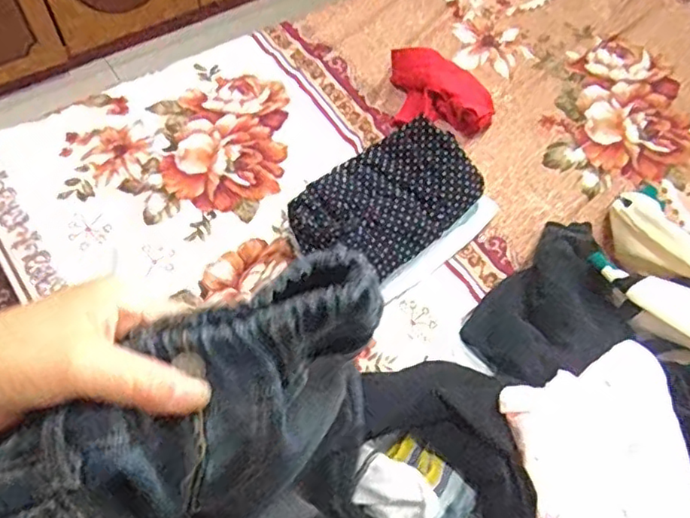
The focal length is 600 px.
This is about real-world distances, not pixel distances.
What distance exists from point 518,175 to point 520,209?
0.06 metres

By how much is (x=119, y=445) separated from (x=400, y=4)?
3.082 feet

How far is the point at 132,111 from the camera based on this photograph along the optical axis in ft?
2.92

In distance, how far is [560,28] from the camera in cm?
102.8

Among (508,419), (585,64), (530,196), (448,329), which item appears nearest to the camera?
(508,419)

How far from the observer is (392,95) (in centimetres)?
91.9

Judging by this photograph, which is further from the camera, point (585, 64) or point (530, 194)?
point (585, 64)

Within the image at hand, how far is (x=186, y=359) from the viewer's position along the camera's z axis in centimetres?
28.6

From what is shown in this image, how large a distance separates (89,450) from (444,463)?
444mm

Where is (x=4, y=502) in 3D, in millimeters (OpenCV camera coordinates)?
(-151, 108, 267)

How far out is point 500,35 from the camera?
1011 millimetres

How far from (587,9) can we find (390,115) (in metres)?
0.44

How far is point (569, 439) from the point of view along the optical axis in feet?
1.93

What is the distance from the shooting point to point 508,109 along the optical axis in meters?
0.94

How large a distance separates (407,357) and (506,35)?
0.59 m

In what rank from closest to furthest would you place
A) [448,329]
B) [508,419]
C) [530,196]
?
[508,419]
[448,329]
[530,196]

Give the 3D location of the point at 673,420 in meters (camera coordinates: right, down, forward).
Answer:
(0.338, 0.166, 0.622)

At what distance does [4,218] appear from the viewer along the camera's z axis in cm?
78.0

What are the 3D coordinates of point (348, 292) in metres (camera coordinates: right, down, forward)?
(0.002, 0.017, 0.312)

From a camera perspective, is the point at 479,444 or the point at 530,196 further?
the point at 530,196

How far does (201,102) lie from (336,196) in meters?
0.31

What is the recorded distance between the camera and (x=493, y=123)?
926mm

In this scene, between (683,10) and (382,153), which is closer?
(382,153)
